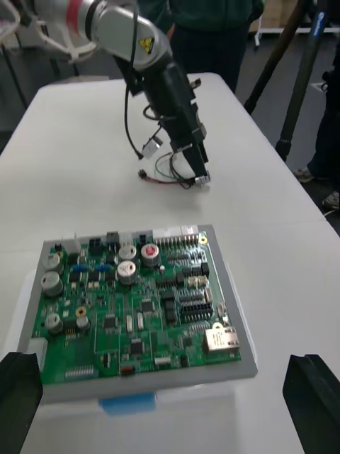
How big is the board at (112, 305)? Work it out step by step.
Actual size ≈ 17.0 cm
Edge pixels: (36, 316), (221, 290)
Apparent size = √((221 − 36)² + (316 − 290)²) = 187 px
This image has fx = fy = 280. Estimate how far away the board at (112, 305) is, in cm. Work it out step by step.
Distance = focal length × actual size / apparent size = 280 × 17.0 / 187 = 25.5 cm
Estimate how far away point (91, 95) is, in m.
1.007
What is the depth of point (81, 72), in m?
3.343
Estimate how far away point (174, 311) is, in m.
0.247
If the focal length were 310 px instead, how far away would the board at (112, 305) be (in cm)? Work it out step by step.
Distance = focal length × actual size / apparent size = 310 × 17.0 / 187 = 28.2 cm
